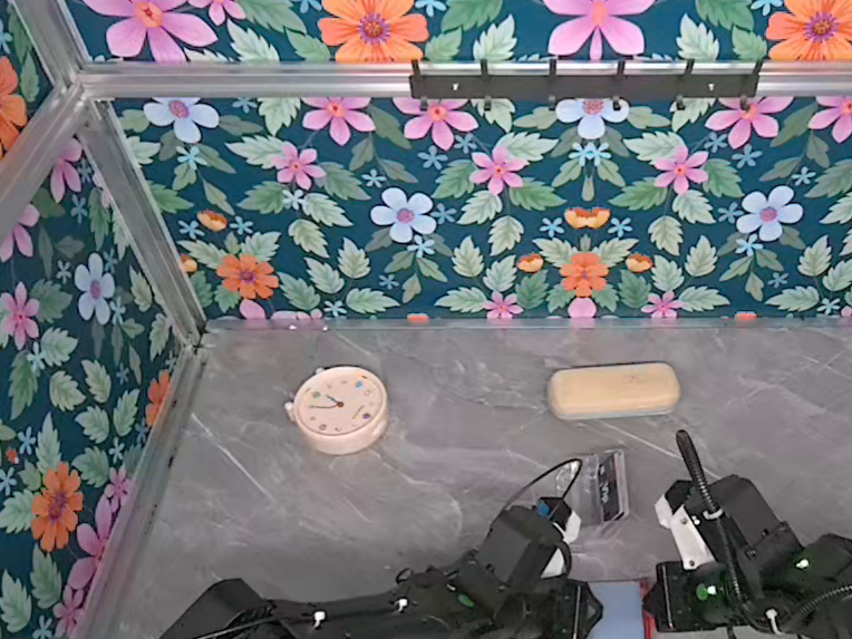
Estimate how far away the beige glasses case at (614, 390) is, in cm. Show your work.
Opposite edges: (548, 390), (681, 390)
Physical span ≈ 18.0 cm
Span in pixels = 681 - 548 = 133 px
Focal length ≈ 820 px
Distance from the camera = focal length * physical span / span in pixels = 820 * 18.0 / 133 = 111.0 cm
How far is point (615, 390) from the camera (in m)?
1.104
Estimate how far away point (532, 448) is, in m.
1.098
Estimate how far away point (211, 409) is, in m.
1.145
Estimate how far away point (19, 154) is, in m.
0.852
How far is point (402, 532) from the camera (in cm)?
101.8
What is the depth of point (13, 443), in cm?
88.6
